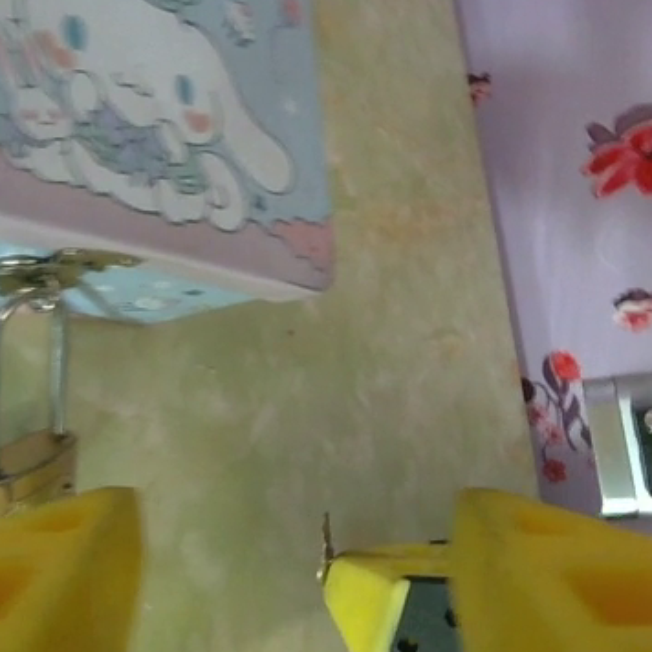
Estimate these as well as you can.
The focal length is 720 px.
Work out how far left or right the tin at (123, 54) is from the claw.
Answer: left: 4.1cm
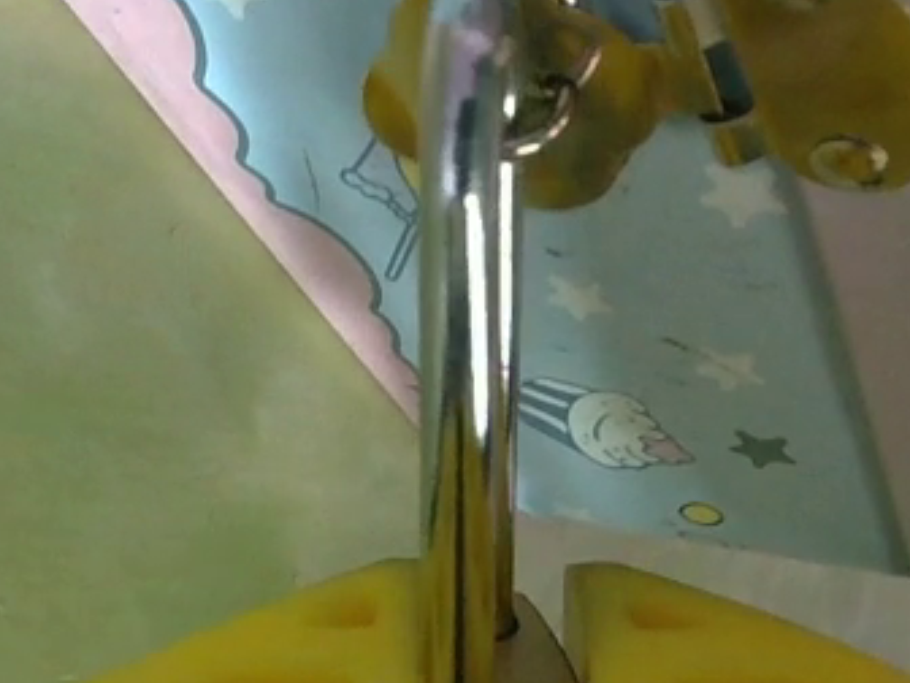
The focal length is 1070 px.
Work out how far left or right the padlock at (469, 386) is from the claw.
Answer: left: 0.2cm
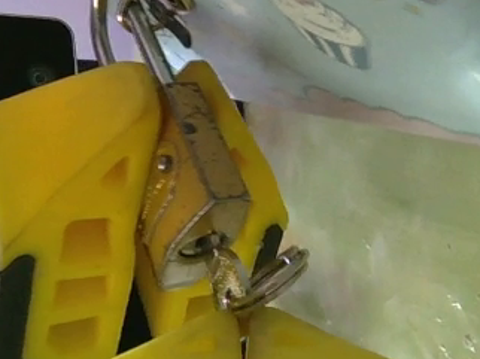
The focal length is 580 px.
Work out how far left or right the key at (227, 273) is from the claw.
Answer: left: 0.3cm
